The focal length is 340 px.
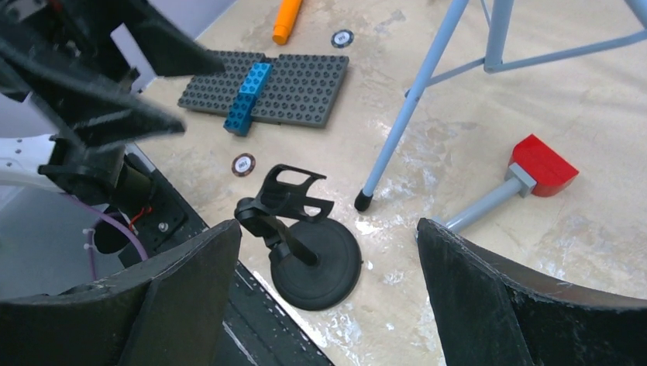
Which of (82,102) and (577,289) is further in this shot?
(82,102)

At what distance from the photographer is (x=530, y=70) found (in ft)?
1.453

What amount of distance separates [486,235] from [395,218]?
0.343ft

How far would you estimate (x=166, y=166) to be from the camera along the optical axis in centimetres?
57.2

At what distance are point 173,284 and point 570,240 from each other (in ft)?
1.297

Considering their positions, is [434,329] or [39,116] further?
[39,116]

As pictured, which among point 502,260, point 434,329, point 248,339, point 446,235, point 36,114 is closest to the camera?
point 502,260

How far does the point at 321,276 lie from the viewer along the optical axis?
399mm

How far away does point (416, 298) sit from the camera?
368 mm

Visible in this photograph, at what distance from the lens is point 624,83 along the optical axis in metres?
0.398

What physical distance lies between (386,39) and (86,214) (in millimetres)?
580

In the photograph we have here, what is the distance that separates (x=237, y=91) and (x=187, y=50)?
27.8 centimetres

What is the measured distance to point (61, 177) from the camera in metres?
0.414

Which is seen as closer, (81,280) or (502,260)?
(502,260)

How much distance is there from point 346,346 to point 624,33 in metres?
0.524

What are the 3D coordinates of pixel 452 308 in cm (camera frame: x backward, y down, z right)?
(-10.9, 4.1, 4.3)

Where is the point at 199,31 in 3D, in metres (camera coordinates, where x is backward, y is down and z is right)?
(-0.751, -0.337, -0.276)

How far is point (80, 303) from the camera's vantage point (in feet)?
0.197

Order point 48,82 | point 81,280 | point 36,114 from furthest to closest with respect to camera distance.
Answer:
1. point 36,114
2. point 81,280
3. point 48,82

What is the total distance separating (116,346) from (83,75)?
21.9 centimetres

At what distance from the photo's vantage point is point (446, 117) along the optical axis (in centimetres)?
45.0

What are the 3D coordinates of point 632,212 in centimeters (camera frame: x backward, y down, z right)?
(-33.9, 3.1, 32.1)

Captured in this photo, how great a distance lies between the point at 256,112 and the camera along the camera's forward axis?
53.2cm
